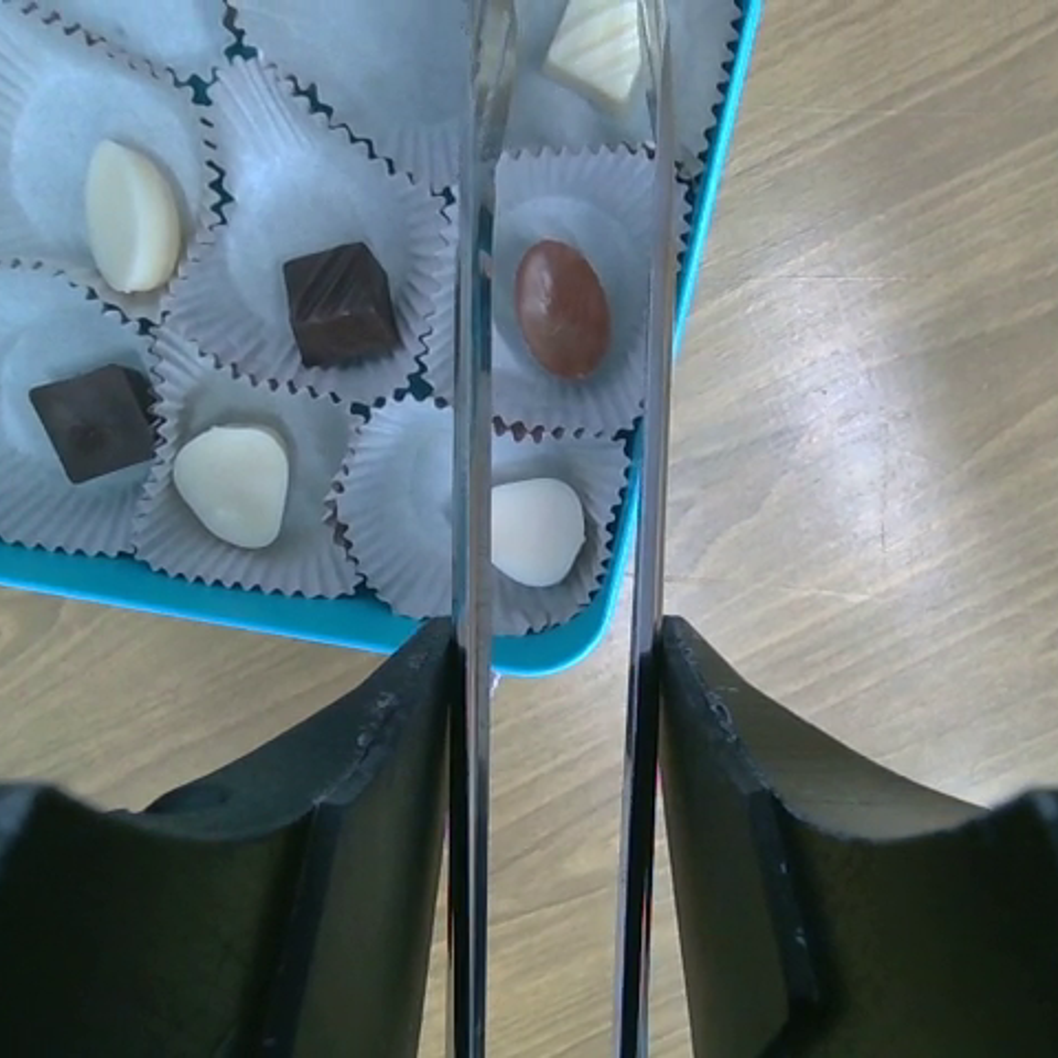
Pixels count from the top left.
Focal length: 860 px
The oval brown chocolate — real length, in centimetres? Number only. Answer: 3.7
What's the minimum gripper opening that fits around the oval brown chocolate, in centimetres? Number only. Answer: 2.5
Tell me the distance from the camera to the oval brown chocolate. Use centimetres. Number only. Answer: 22.9
